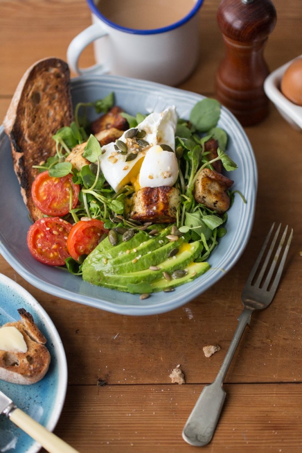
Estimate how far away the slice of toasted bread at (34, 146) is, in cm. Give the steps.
Opposite edges: (66, 63), (24, 202)
Real size ≈ 12.8 cm
Size in the image = √((66 - 24)² + (202 - 63)²) = 145 px
Focal length ≈ 900 px
Depth = focal length · real size / size in the image = 900 · 12.8 / 145 = 79.4 cm
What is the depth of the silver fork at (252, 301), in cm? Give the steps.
Opposite edges: (287, 225), (193, 446)
Real size ≈ 19.5 cm
Size in the image = √((287 - 193)² + (446 - 225)²) = 240 px
Depth = focal length · real size / size in the image = 900 · 19.5 / 240 = 73.1 cm
